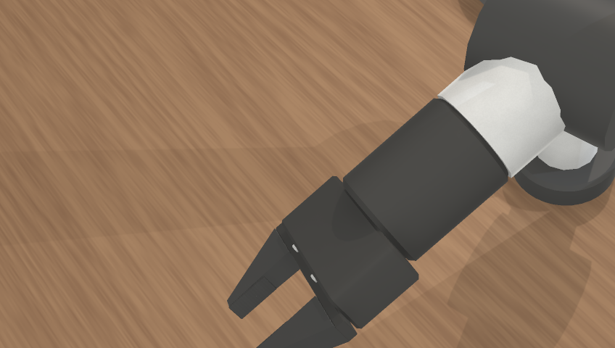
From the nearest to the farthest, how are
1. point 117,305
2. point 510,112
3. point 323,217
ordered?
point 510,112 → point 323,217 → point 117,305

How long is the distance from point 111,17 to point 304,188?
36.1cm

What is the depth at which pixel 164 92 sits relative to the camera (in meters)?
1.077

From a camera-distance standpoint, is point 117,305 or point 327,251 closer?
point 327,251

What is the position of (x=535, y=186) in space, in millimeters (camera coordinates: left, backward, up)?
(-221, -911, -12)

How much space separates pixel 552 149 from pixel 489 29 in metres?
0.409

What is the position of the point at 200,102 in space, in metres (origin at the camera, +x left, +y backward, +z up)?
(0.121, -1.061, 0.081)

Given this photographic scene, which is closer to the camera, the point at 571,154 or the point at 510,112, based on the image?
the point at 510,112

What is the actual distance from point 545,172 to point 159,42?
1.591ft

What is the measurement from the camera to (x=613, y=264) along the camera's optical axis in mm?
883

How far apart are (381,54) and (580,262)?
32.8 cm

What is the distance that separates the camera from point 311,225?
53.6cm

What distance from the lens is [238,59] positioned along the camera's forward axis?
3.565 feet

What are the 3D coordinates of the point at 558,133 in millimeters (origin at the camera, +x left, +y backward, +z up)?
(-136, -510, 22)

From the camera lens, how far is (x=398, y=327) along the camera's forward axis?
2.895 ft

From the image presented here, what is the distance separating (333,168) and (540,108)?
504 mm

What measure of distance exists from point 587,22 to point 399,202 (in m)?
0.133

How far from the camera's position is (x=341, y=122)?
1017 mm

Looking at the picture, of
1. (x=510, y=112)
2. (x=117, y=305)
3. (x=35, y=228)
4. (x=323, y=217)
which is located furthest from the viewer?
(x=35, y=228)

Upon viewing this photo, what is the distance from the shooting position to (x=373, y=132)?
1.004 m

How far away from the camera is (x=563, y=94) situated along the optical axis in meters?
0.488

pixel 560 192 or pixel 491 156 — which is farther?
pixel 560 192

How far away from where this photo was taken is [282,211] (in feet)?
3.179
